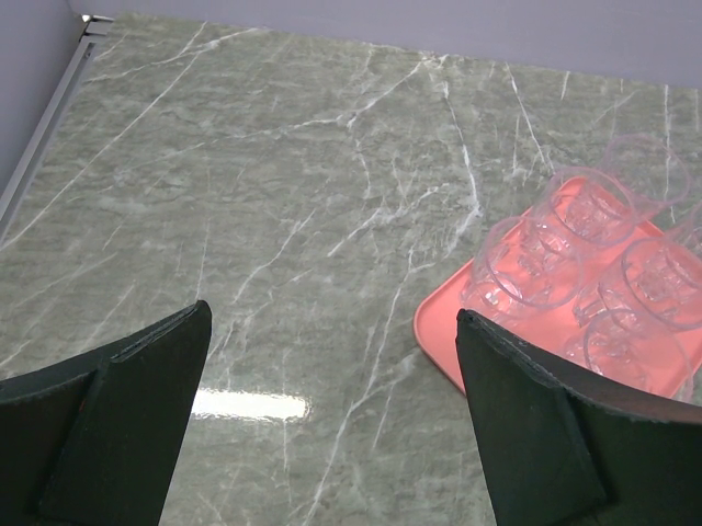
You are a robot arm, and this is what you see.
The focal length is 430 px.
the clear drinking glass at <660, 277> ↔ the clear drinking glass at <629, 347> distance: 100 mm.
